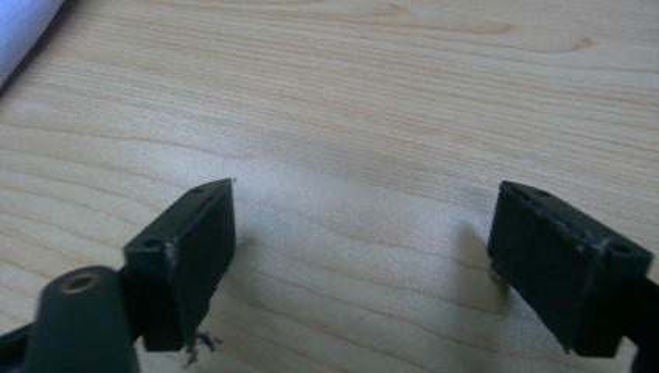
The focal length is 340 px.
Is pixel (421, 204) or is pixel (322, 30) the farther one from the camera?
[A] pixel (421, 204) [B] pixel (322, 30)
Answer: [B]
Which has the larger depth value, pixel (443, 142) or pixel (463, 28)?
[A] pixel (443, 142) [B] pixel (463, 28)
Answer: [B]
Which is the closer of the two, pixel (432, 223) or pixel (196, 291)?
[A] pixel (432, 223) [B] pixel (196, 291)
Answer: [B]
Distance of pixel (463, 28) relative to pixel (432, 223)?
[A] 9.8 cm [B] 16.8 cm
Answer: [A]
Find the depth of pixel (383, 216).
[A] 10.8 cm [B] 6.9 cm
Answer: [A]
